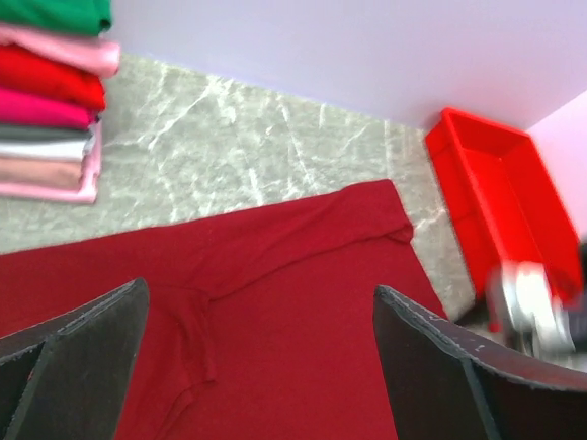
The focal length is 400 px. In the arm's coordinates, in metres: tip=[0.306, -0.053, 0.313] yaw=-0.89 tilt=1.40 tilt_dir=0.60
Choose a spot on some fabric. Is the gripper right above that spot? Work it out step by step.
Fabric: pixel (257, 386)
Spot straight below the gripper: (134, 392)
Offset right in the picture ≈ 0.132 m
Offset up in the picture ≈ 0.017 m
Picture right, in the arm's axes = (cos(yaw), sin(yaw)) = (cos(-0.89), sin(-0.89)) = (0.629, -0.777)
Picture up, in the arm's axes = (-sin(yaw), cos(yaw)) = (0.777, 0.629)
Move = offset right · picture right + offset up · picture up = 0.132 · (0.629, -0.777) + 0.017 · (0.777, 0.629) = (0.096, -0.092) m
Goal = tip + move = (0.306, -0.053) + (0.096, -0.092) = (0.402, -0.145) m
Distance to move = √(0.096² + (-0.092)²) = 0.133 m
Lined up (within 0.02 m)? 0.133 ≥ 0.02, so no
